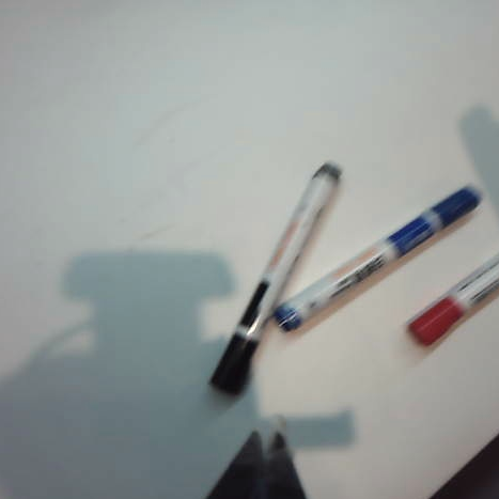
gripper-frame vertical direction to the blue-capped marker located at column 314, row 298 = down
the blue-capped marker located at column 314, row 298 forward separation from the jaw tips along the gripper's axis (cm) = 16.1
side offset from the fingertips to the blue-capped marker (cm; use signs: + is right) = 0.9
